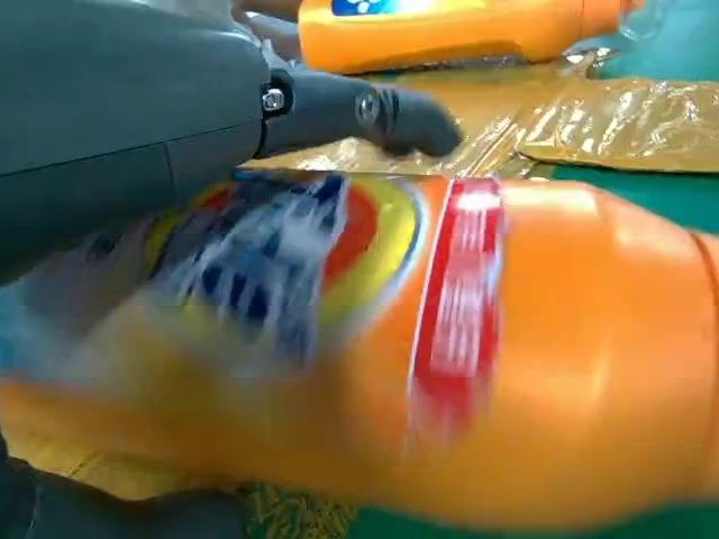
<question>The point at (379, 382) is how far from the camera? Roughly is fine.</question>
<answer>0.09 m</answer>
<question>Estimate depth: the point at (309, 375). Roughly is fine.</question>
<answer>0.09 m</answer>
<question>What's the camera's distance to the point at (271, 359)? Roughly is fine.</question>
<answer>0.10 m</answer>
